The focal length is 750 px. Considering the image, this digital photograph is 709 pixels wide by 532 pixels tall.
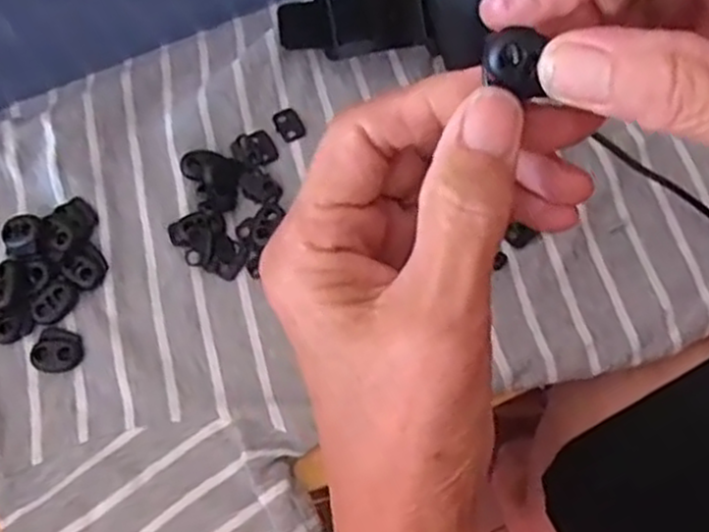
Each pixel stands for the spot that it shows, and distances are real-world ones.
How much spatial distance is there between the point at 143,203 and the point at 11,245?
6.1 centimetres

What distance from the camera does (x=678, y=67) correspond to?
0.168 meters

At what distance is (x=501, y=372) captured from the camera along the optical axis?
32.6cm

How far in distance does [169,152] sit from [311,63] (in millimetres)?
84

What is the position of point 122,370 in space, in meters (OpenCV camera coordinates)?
(-0.102, 0.046, 0.330)

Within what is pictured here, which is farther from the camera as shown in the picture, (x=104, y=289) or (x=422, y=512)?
(x=104, y=289)

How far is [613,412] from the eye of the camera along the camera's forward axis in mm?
387

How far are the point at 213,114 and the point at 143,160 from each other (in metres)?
0.041

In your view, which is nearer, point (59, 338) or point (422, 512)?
point (422, 512)

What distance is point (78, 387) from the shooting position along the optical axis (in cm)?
32.8

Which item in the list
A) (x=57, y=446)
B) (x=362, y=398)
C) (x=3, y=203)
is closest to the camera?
(x=362, y=398)

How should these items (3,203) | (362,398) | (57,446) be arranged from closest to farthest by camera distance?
(362,398) < (57,446) < (3,203)

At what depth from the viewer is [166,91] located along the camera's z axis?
37.5 centimetres

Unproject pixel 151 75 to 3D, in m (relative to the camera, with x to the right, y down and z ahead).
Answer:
(-0.101, -0.095, 0.373)

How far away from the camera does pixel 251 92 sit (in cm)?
37.0

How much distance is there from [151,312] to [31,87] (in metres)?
0.133

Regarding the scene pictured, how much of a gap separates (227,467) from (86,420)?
6.6 centimetres

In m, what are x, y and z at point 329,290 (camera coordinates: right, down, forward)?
(-0.006, 0.006, 0.195)

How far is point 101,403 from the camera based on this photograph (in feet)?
1.070

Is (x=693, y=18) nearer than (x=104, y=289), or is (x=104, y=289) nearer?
(x=693, y=18)

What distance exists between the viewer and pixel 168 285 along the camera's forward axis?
343 mm

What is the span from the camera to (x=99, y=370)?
1.082 feet

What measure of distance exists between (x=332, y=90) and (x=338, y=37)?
0.100 feet
